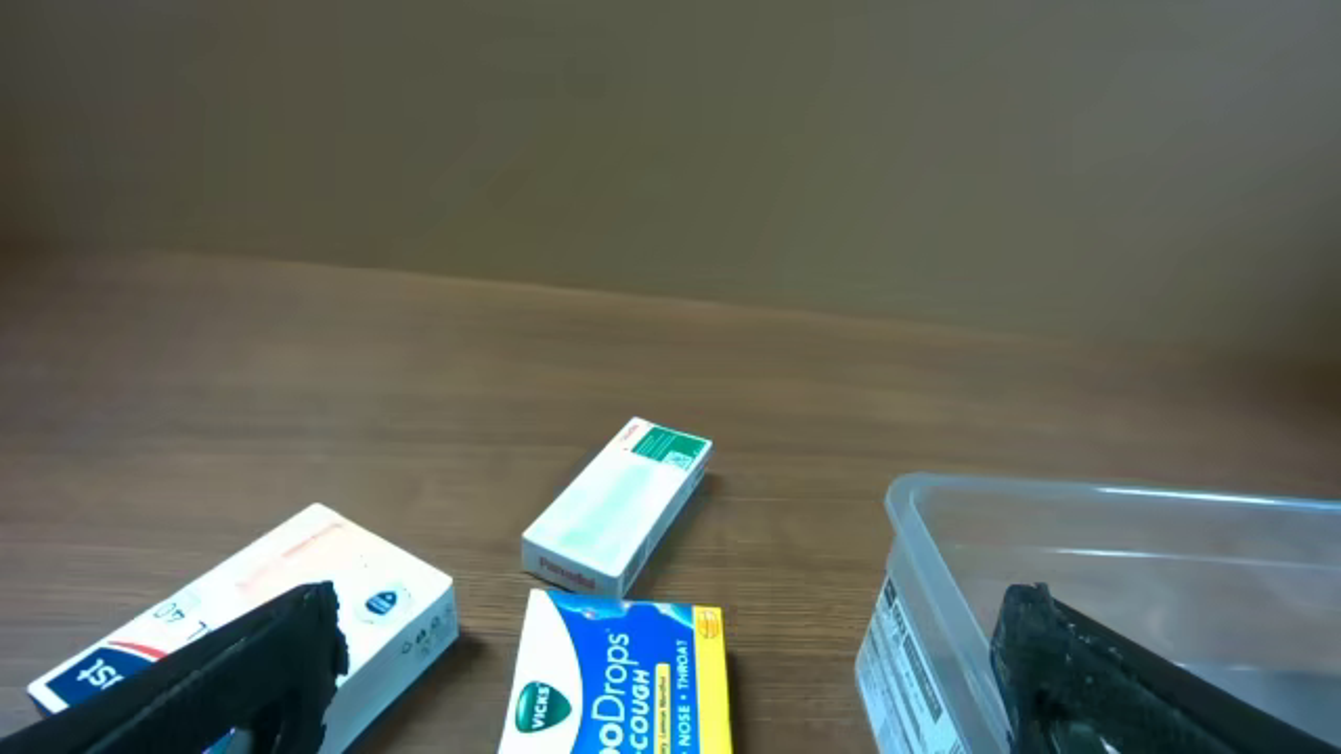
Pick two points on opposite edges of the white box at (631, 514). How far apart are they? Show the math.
Real size ≈ 5.1 cm
Opposite edges: (577, 478), (662, 535)
Apparent size = sqrt((662 - 577)^2 + (535 - 478)^2) = 102 px
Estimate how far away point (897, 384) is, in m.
0.535
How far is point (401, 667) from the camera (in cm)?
24.6
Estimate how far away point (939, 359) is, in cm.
58.5
